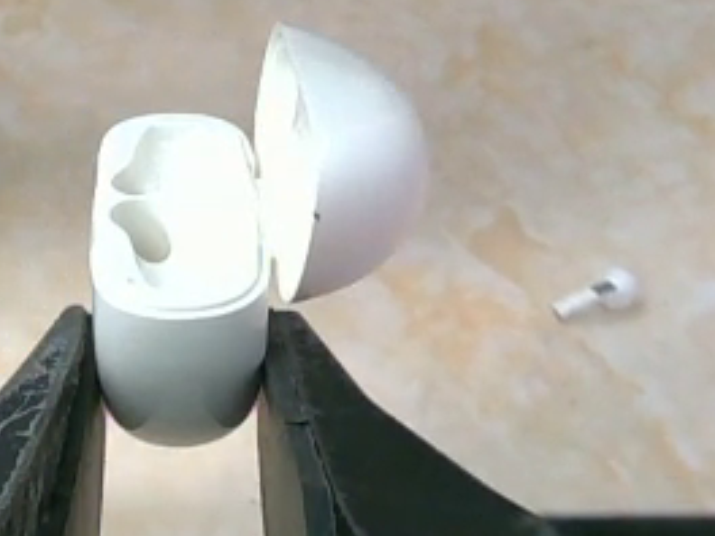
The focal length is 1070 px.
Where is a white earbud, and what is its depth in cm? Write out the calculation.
Position in the image: (597, 296)
Opposite edges: (557, 301), (637, 285)
Apparent size = sqrt((637 - 557)^2 + (301 - 285)^2) = 82 px
Actual size ≈ 3.1 cm
Distance from the camera = focal length * actual size / apparent size = 1070 * 3.1 / 82 = 40.5 cm
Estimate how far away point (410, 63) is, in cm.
52.2
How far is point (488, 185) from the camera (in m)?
0.461
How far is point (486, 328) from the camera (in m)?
0.411
